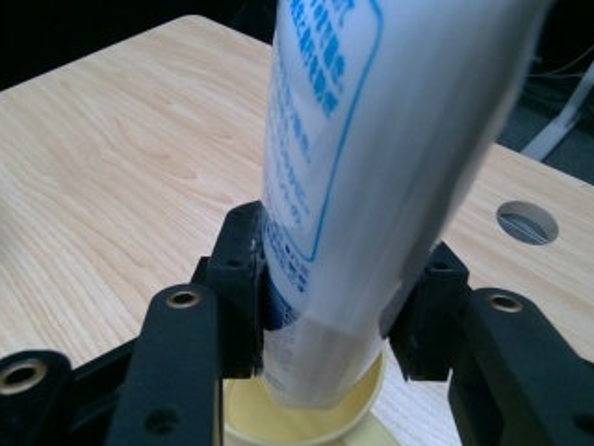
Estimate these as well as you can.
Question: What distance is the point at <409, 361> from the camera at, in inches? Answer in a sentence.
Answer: Along the camera's viewing axis, the point at <409, 361> is 3.3 inches out.

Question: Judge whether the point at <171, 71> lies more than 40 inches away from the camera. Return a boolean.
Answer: False

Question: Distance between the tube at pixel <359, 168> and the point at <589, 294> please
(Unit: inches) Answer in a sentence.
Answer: Taking depth into account, the tube at pixel <359, 168> and the point at <589, 294> are 12.9 inches apart.

